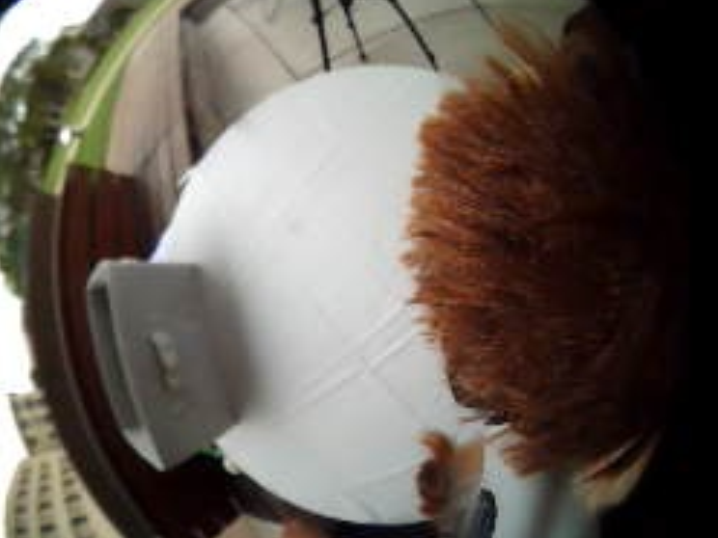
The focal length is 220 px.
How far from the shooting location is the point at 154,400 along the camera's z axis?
190 millimetres

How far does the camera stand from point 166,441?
0.18m

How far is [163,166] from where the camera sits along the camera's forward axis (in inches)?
29.52

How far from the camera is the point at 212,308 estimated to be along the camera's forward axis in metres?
0.32
